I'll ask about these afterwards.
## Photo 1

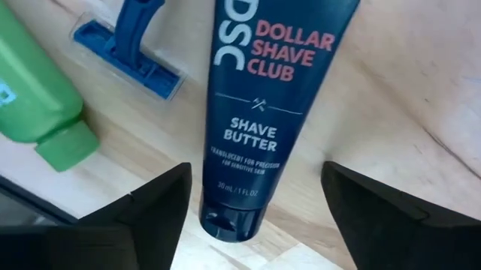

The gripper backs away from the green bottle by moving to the right.
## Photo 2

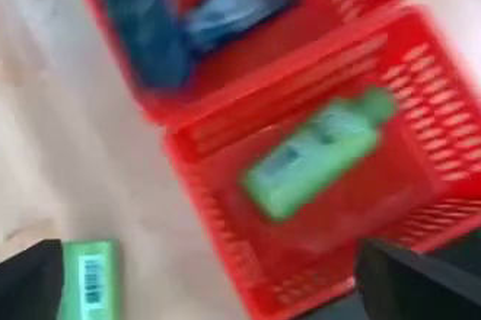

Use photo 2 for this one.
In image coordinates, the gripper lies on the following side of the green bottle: left.
